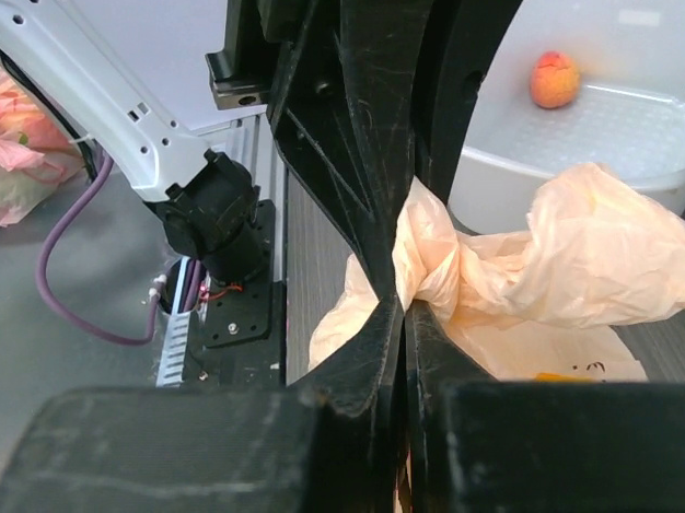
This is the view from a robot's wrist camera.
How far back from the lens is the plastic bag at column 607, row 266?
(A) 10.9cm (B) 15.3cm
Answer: A
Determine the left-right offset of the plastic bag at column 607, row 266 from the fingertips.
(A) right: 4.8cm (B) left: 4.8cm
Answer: A
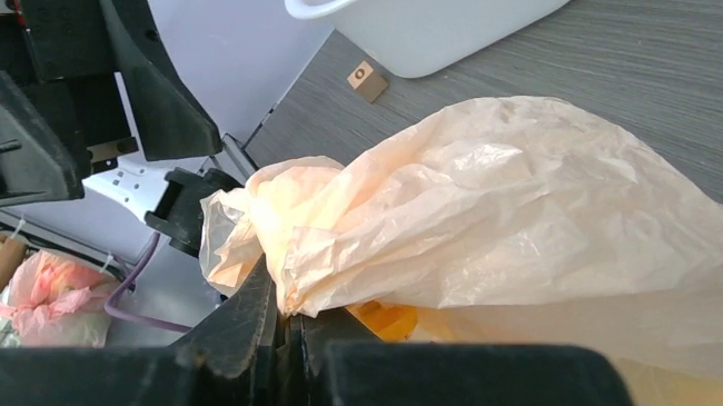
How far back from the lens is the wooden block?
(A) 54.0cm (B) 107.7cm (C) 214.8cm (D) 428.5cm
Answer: A
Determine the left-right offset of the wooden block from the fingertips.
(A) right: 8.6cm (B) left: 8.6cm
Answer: A
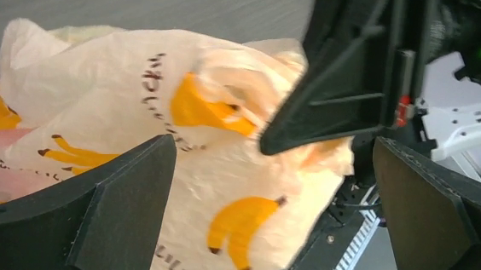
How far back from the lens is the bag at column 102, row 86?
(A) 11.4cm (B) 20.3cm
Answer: B
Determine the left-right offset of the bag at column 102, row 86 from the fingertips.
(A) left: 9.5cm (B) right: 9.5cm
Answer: A
